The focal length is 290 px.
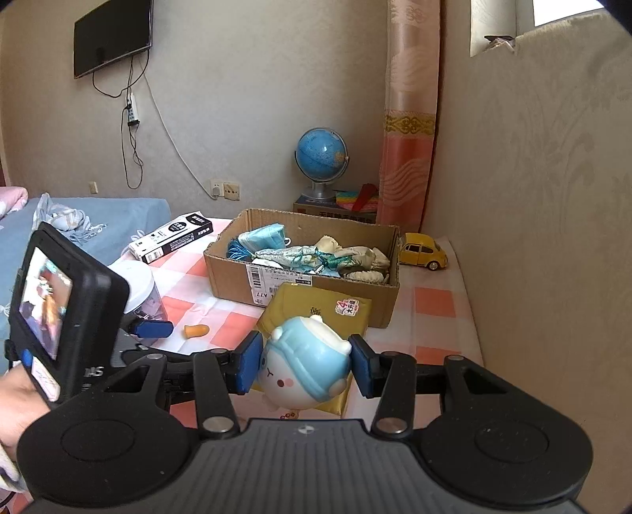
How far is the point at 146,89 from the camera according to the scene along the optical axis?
118.2 centimetres

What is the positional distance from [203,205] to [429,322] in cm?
144.1

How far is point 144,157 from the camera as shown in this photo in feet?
4.66

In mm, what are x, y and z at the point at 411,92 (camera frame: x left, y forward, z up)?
(-284, 653, 485)

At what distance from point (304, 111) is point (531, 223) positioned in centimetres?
113.2

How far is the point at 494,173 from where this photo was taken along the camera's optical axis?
323 mm

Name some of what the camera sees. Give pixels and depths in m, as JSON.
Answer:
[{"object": "desk", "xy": [433, 301], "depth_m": 0.368}, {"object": "round blue-and-white plush toy", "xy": [304, 366], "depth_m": 0.117}]

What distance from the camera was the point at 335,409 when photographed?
0.19m

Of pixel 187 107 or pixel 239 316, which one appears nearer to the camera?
pixel 239 316

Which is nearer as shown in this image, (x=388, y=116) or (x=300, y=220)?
(x=300, y=220)

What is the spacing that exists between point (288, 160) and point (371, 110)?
0.43 m

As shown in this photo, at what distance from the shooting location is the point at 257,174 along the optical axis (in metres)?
1.34

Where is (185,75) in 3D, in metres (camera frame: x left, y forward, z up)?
(0.592, 1.116, 0.956)

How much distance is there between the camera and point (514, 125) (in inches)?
9.95

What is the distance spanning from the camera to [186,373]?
0.09m

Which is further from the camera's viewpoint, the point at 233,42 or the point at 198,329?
the point at 233,42

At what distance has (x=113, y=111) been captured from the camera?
1278mm

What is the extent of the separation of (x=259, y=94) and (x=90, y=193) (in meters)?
1.49
